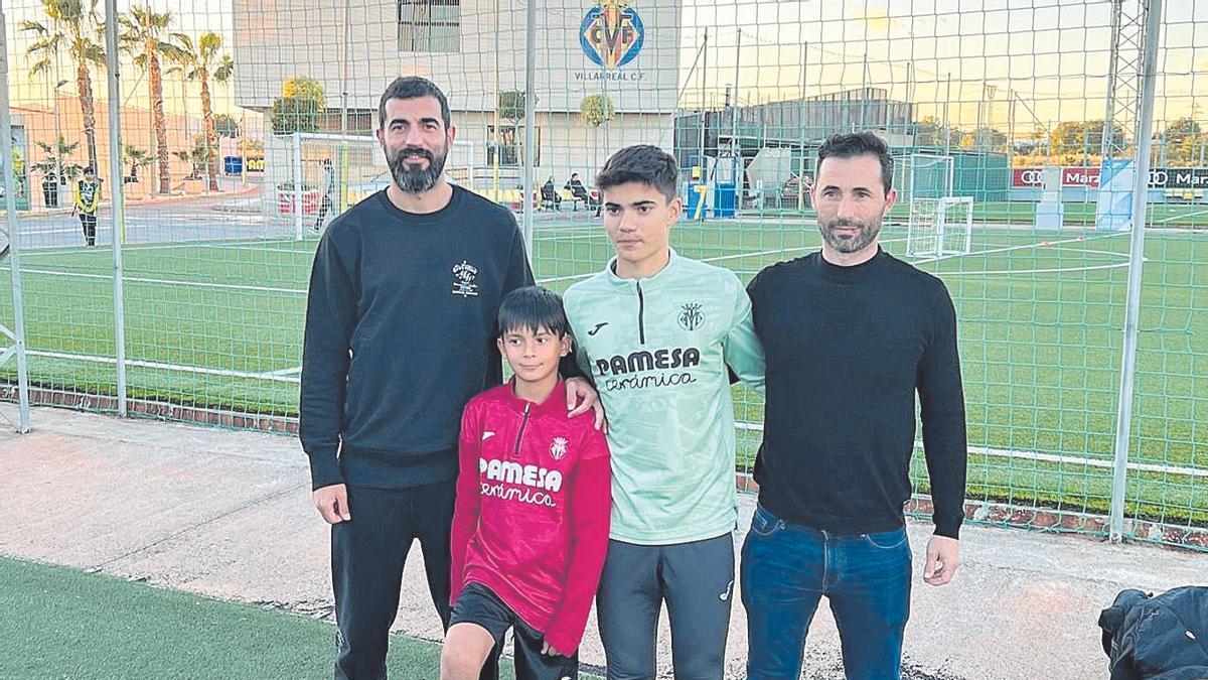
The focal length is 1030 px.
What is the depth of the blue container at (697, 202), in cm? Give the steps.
Opposite edges: (698, 183), (694, 220)
Real span ≈ 31.6 cm
Span in the image = √((698 - 694)² + (220 - 183)²) = 37 px
Depth = focal length × real span / span in the image = 1030 × 31.6 / 37 = 879.7 cm
